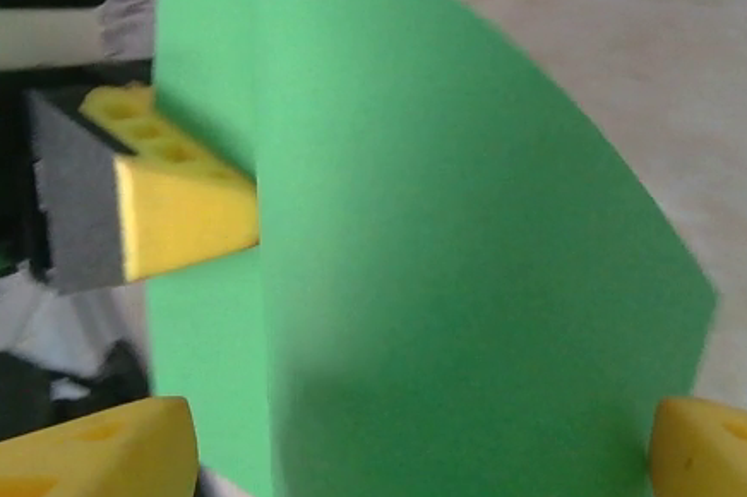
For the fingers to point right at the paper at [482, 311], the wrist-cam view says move up.
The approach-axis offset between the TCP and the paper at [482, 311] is 0.01 m.
